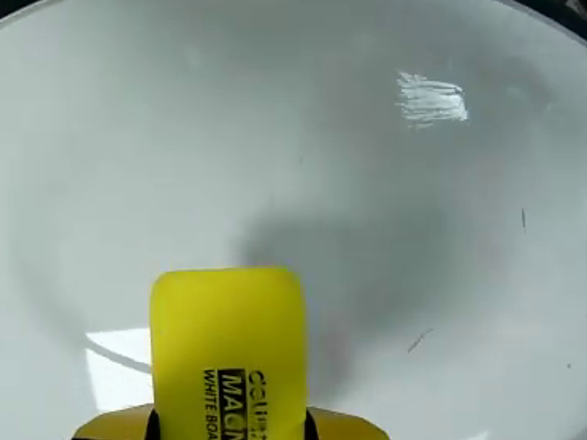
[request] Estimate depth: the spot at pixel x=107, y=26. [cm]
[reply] 19.5 centimeters.
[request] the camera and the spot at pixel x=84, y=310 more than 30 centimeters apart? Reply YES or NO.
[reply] NO.
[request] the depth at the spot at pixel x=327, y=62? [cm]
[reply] 20.6 centimeters.
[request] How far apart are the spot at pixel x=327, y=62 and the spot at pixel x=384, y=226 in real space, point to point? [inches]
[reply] 4.4 inches.
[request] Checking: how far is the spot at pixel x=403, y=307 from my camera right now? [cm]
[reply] 18.8 centimeters.
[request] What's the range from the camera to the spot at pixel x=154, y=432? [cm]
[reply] 7.4 centimeters.
